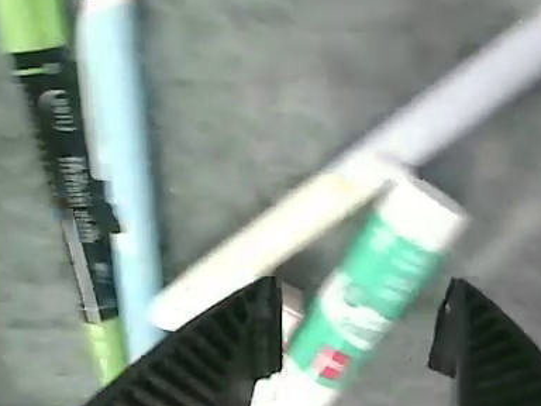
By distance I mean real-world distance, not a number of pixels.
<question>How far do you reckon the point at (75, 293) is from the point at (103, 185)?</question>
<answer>About 3.8 centimetres.</answer>
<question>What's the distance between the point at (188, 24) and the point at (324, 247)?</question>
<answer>Around 7.0 centimetres, point to point.</answer>
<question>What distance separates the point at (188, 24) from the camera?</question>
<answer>I'd estimate 16.6 centimetres.</answer>
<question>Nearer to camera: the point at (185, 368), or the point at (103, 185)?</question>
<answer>That would be the point at (185, 368).</answer>
